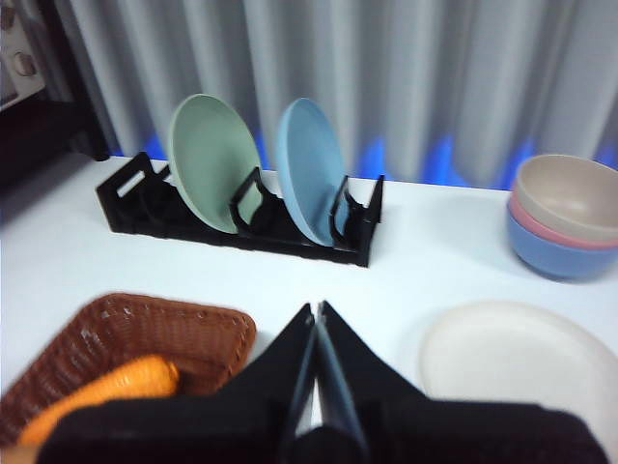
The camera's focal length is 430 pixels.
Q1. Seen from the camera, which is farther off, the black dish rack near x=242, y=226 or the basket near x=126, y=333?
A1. The black dish rack.

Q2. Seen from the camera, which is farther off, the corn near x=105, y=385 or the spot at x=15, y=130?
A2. The spot at x=15, y=130.

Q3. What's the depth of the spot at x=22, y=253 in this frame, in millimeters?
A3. Around 653 mm.

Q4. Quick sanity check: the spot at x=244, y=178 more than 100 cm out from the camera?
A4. No.

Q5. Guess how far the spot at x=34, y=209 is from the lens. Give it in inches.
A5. Around 29.4 in.

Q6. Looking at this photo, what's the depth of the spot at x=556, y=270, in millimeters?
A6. Around 534 mm.

